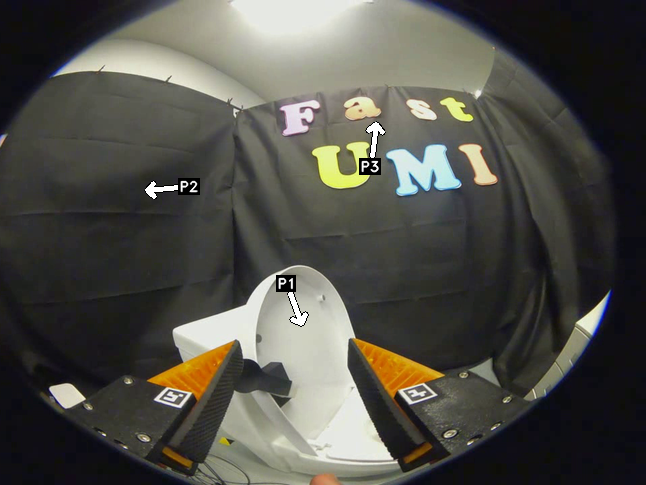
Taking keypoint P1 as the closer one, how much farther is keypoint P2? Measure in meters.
0.321 m
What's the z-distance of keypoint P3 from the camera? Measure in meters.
1.163 m
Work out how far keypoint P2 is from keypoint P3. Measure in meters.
1.320 m
